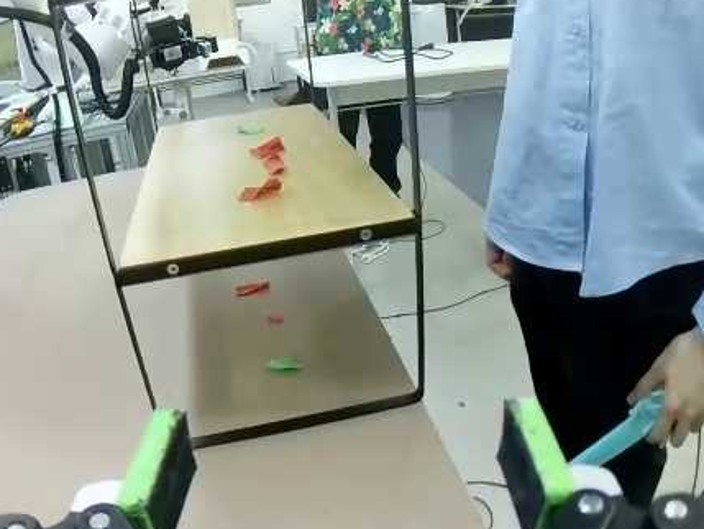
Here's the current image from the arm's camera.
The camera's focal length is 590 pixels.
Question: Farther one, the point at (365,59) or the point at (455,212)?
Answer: point at (455,212)

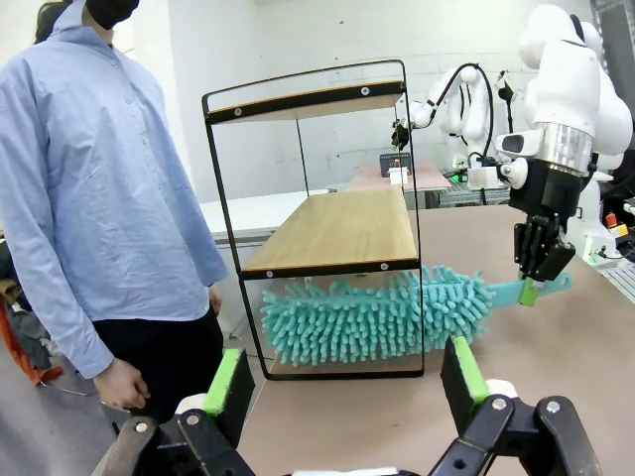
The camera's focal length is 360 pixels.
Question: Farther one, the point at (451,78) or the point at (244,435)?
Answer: point at (451,78)

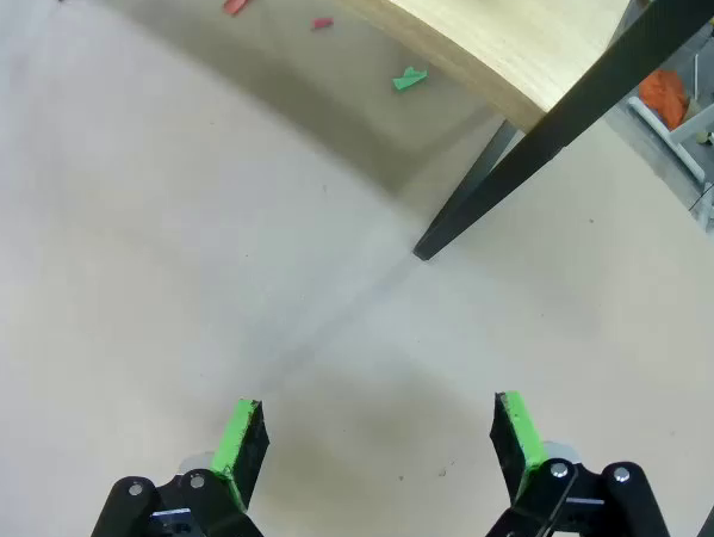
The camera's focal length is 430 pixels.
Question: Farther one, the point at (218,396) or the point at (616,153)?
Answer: point at (616,153)

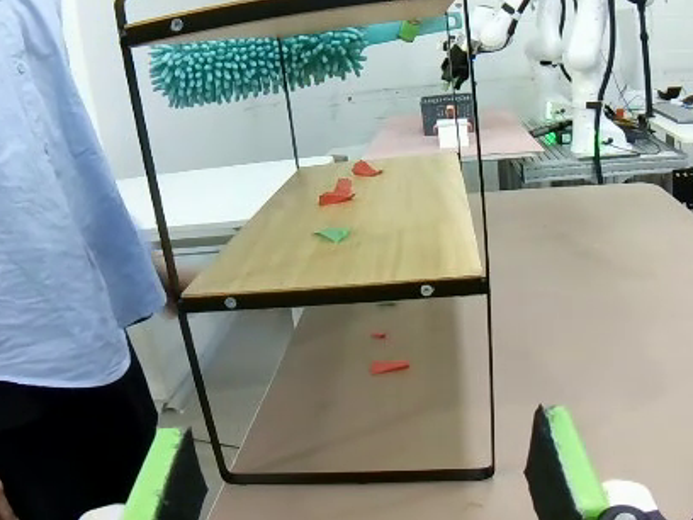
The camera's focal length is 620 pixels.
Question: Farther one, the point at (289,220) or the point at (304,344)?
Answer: point at (304,344)

